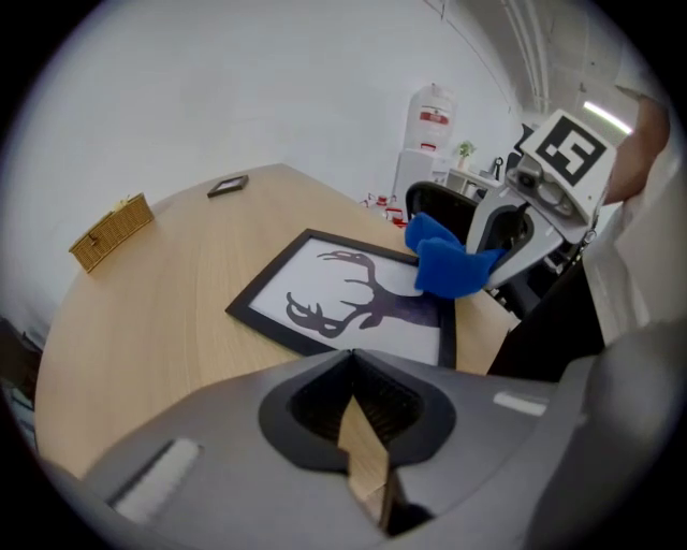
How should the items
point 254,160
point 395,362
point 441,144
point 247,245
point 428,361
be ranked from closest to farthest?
point 395,362 < point 428,361 < point 247,245 < point 254,160 < point 441,144

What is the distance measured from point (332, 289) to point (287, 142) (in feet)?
2.869

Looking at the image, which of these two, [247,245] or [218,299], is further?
[247,245]

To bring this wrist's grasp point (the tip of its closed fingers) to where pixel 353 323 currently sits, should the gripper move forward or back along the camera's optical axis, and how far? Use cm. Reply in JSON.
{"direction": "forward", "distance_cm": 2.8}

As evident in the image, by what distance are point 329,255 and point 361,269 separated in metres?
0.045

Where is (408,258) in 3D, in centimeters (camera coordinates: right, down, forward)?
(8.1, -2.0, 20.0)

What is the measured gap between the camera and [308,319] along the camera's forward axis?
13.8 centimetres

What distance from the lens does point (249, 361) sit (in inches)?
4.50

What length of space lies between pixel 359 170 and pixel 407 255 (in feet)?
3.198

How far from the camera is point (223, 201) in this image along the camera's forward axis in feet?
1.178

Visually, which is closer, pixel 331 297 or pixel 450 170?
pixel 331 297

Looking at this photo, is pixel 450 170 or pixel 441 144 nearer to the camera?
pixel 441 144

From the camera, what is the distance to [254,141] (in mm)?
573

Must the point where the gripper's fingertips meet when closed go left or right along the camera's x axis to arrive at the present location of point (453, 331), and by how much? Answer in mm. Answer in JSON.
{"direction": "right", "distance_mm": 94}

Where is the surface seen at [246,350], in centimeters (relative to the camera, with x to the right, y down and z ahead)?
(-8.6, 6.7, 12.0)

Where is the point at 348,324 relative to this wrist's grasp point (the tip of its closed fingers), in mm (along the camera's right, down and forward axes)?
(-5, -9, 27)

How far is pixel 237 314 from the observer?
0.449 ft

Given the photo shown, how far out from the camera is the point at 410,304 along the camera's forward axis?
0.154 metres

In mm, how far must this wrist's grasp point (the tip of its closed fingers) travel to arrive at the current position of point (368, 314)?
41

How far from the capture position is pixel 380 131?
822 mm

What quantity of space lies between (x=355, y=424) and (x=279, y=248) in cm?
21.7

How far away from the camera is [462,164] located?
3.133ft

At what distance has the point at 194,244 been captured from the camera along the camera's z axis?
0.225 m

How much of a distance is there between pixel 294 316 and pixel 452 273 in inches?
5.89

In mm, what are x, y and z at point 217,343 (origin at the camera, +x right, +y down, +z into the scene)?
(-119, 64, 121)

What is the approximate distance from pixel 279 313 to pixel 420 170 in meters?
1.222

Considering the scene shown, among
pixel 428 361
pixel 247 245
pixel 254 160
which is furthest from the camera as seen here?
pixel 254 160
